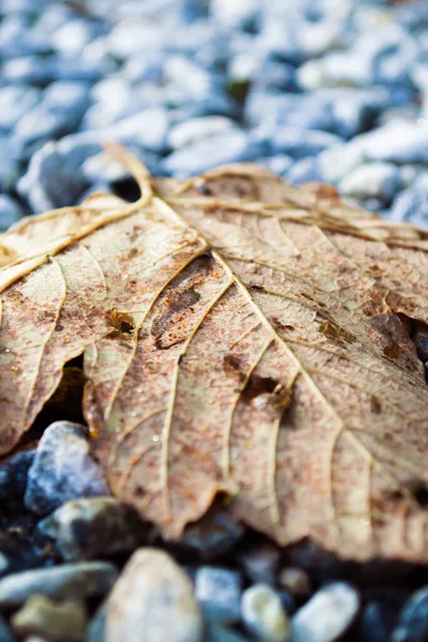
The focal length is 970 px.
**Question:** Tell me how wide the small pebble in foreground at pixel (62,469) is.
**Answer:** 1.6 centimeters wide.

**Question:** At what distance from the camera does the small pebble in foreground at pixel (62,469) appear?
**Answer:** It's 19.5 centimeters away.

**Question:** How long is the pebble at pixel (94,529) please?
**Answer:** Estimated 2.1 centimeters.

